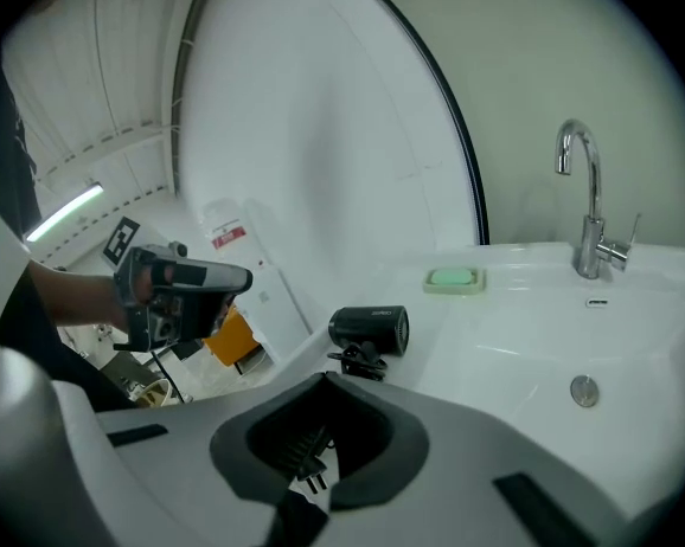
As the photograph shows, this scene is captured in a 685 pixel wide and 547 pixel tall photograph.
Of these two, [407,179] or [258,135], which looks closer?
[407,179]

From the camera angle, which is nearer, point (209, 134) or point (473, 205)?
point (473, 205)

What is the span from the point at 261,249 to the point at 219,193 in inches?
25.96

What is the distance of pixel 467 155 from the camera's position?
1.226 ft

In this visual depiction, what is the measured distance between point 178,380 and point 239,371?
3.239 ft

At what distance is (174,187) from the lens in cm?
209.8

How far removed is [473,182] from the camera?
395mm

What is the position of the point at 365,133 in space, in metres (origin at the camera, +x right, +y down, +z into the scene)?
(0.065, -0.363, 0.399)

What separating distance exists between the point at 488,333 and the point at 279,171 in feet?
2.727

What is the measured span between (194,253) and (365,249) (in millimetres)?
3197

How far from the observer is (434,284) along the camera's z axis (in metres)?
0.370

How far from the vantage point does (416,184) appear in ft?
1.298

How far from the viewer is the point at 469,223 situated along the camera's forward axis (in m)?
0.361

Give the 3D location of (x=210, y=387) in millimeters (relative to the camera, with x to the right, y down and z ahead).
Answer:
(-1175, 1028, 1187)

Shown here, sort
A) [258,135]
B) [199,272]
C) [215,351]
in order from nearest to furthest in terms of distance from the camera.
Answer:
1. [199,272]
2. [258,135]
3. [215,351]

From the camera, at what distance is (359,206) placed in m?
0.524

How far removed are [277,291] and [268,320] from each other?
0.574 feet

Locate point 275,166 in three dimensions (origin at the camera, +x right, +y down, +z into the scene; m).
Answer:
(-0.270, -0.448, 0.652)

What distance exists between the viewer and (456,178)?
0.334 m

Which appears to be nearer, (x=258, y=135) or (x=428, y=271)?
(x=428, y=271)

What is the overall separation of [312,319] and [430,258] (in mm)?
824

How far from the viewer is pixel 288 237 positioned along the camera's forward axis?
824 mm

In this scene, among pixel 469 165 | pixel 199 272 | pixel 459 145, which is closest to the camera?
pixel 199 272
